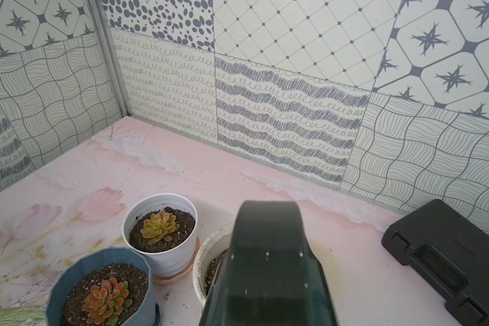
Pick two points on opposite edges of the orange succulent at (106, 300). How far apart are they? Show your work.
Physical size ≈ 5.6 cm
Edges: (90, 289), (121, 312)
Apparent size = √((121 − 90)² + (312 − 289)²) = 39 px
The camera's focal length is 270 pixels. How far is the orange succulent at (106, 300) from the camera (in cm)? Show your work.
Depth = focal length × physical size ÷ apparent size = 270 × 5.6 ÷ 39 = 38.8 cm
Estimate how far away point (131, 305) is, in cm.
40.7
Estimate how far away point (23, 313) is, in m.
0.474
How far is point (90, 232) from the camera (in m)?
0.602
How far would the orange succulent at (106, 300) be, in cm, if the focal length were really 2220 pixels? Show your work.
Depth = focal length × physical size ÷ apparent size = 2220 × 5.6 ÷ 39 = 318.8 cm
